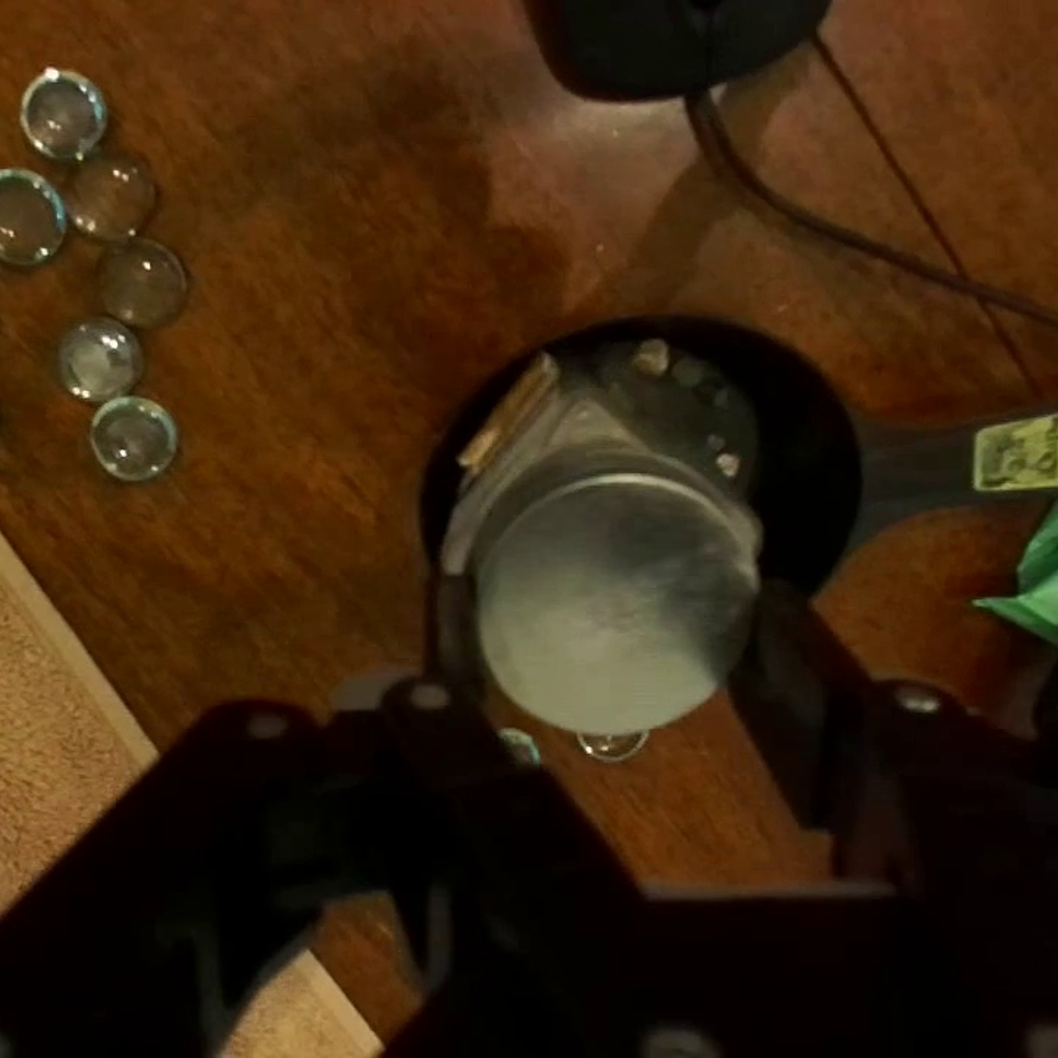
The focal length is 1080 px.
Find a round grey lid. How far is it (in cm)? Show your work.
Position in the image: (616, 545)
Opposite edges: (608, 468), (625, 732)
Size in the image = √((625 - 608)² + (732 - 468)²) = 265 px
Actual size ≈ 4.1 cm
Depth = focal length · actual size / size in the image = 1080 · 4.1 / 265 = 16.7 cm
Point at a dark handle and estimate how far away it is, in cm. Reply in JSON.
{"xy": [1035, 453], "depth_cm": 22.4}
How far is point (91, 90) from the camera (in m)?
0.24
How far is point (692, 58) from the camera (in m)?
0.22
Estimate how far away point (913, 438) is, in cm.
22.2
